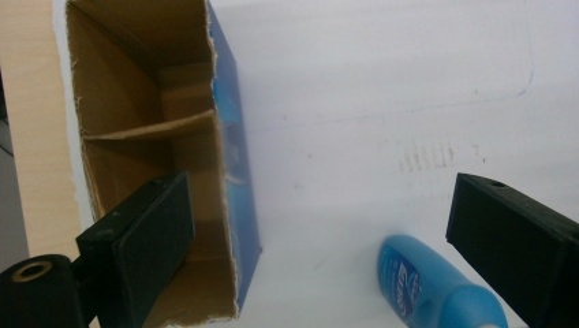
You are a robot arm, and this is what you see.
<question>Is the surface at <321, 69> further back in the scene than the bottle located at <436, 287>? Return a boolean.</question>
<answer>True</answer>
